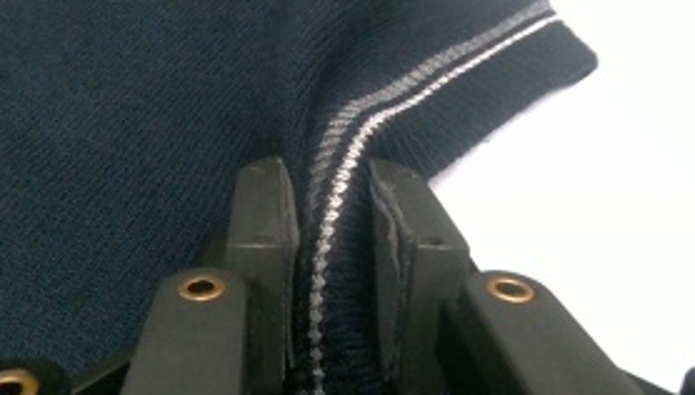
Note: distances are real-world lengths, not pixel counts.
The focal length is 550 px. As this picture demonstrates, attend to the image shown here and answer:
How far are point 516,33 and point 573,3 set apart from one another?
4.9 centimetres

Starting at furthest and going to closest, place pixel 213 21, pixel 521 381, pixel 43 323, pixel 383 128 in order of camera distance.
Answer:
pixel 213 21 → pixel 383 128 → pixel 43 323 → pixel 521 381

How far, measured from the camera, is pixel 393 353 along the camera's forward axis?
8.1 centimetres

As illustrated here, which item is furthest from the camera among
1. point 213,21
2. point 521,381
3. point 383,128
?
point 213,21

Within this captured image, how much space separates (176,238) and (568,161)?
93mm

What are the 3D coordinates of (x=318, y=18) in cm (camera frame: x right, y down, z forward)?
(-0.7, -4.0, 12.0)

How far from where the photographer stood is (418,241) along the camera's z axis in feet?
0.251

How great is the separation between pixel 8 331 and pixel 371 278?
5.8 cm

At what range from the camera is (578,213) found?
13.3 centimetres

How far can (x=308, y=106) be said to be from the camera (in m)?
0.105

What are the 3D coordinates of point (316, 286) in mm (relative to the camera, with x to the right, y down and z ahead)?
(-5, 14, 87)

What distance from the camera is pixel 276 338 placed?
0.078 meters

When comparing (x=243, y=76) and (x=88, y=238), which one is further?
(x=243, y=76)

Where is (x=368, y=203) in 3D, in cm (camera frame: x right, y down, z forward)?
(0.3, 0.1, 9.5)

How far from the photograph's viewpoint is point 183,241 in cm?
9.0

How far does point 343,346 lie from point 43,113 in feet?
0.230

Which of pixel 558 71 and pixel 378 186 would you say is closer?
pixel 378 186

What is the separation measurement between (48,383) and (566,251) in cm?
10.8

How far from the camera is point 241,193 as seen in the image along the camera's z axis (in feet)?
0.292

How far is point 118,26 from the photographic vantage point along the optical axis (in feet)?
0.386

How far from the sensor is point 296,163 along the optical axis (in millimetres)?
98

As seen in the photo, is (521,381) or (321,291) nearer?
(521,381)

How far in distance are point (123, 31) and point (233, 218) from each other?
0.206ft
